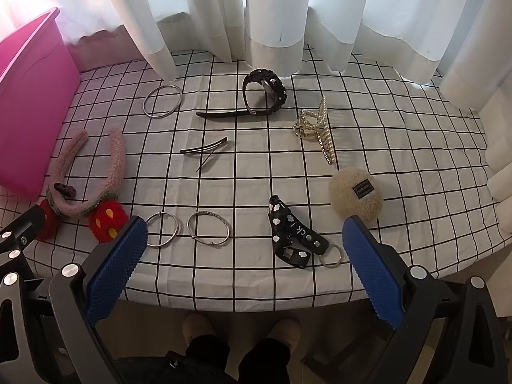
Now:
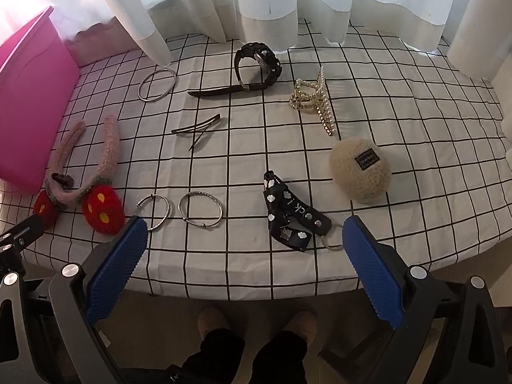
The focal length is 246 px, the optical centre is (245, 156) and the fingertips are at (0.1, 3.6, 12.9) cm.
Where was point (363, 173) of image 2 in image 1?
[360, 201]
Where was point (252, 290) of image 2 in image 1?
[257, 303]
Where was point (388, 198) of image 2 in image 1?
[379, 223]
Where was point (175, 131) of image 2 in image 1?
[183, 151]
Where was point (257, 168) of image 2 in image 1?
[262, 191]
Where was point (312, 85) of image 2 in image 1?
[315, 115]
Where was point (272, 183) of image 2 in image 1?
[277, 207]
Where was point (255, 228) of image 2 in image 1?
[260, 247]
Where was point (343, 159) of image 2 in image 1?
[342, 188]
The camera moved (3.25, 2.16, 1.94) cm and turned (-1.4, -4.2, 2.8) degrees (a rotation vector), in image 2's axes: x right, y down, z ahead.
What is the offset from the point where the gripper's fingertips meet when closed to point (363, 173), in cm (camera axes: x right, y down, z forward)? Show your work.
Same point in image 1: (360, 201)
Lens distortion: too large to triangulate
Estimated depth: about 22.9 cm
Right of the camera: about 12.1 cm
Down from the camera: about 1.7 cm
Offset = (right, down, depth) - fingertips = (12.1, 1.7, 22.9) - (0.1, 3.6, 12.9) = (12.0, -1.9, 10.0) cm
Between the fingers? no
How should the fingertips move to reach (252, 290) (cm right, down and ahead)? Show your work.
Same point in image 1: (257, 303)
Lens distortion: too large to triangulate
Estimated depth: about 23.1 cm
Right of the camera: about 0.8 cm
Down from the camera: about 14.1 cm
Offset = (right, down, depth) - fingertips = (0.8, 14.1, 23.1) - (0.1, 3.6, 12.9) = (0.7, 10.5, 10.2) cm
Between the fingers? no
